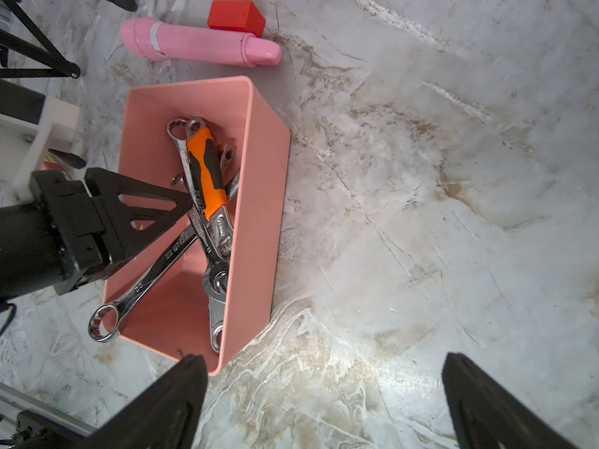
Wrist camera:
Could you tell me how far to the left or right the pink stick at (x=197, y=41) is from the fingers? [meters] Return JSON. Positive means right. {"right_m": -0.154}
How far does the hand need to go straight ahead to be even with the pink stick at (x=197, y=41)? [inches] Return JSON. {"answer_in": 11.4}
